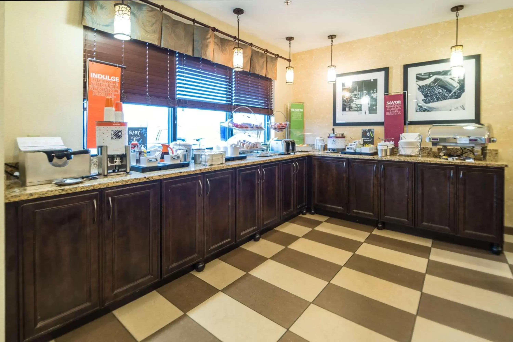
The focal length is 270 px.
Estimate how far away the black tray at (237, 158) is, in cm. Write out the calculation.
Endpoints: (224, 159), (246, 156)
Physical size ≈ 24.6 cm
Size in pixels = √((246 - 224)² + (159 - 156)²) = 22 px
Depth = focal length × physical size / size in pixels = 270 × 24.6 / 22 = 301.9 cm
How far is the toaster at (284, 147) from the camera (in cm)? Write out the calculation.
Endpoints: (269, 146), (295, 146)
Physical size ≈ 36.8 cm
Size in pixels = 295 - 269 = 26 px
Depth = focal length × physical size / size in pixels = 270 × 36.8 / 26 = 382.2 cm
